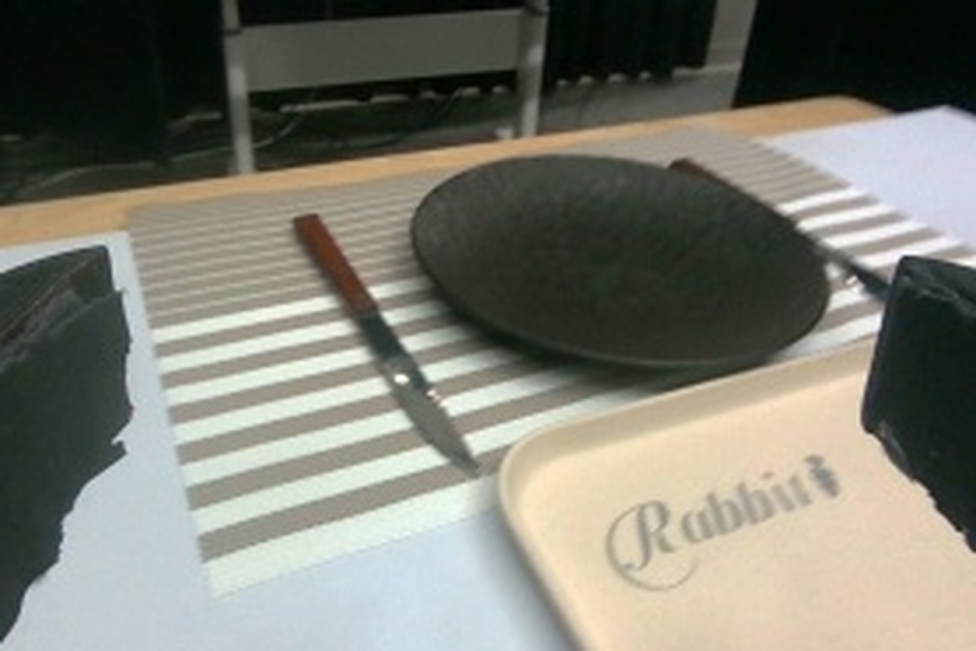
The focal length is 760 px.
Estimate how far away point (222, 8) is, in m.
1.625
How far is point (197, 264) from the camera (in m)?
0.401
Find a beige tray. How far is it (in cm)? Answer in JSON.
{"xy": [736, 540], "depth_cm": 25.6}
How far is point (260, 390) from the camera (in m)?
0.318
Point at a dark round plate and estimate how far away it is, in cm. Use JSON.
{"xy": [610, 260], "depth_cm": 40.3}
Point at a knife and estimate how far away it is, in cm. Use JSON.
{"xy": [414, 397], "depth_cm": 31.5}
